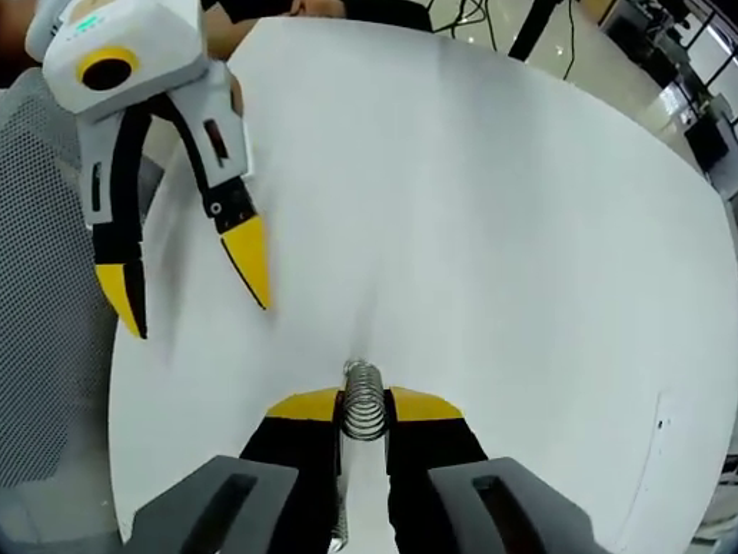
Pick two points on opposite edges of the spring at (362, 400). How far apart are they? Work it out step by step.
Real span ≈ 1.5 cm
Endpoints: (343, 400), (384, 400)
Span in the image = 384 - 343 = 41 px
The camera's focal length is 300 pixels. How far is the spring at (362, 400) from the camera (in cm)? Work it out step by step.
Distance from the camera = focal length × real span / span in the image = 300 × 1.5 / 41 = 11.0 cm
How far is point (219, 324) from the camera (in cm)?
19.6
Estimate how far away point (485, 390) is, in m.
0.19
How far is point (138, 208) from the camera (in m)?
0.15
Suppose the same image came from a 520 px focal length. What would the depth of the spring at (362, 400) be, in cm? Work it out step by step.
Distance from the camera = focal length × real span / span in the image = 520 × 1.5 / 41 = 19.0 cm
